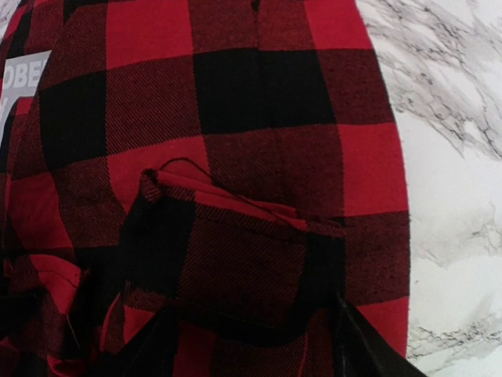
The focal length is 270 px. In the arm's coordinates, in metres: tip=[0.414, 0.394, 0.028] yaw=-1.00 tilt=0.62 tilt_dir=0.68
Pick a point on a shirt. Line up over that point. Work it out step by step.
Shirt: at (235, 102)
Going straight down, the gripper lands at: (247, 323)
Error right in the picture ≈ -0.003 m
Error up in the picture ≈ 0.085 m
Picture right, in the arm's axes = (cos(yaw), sin(yaw)) = (cos(-1.00), sin(-1.00)) = (0.540, -0.841)
Picture up, in the arm's axes = (-sin(yaw), cos(yaw)) = (0.841, 0.540)
Move = error right · picture right + error up · picture up = -0.003 · (0.540, -0.841) + 0.085 · (0.841, 0.540) = (0.070, 0.048) m
New position = tip + move = (0.414, 0.394) + (0.070, 0.048) = (0.484, 0.442) m
Distance to move = √(0.070² + 0.048²) = 0.085 m
Lined up before moving (within 0.02 m)? 0.085 ≥ 0.02, so no
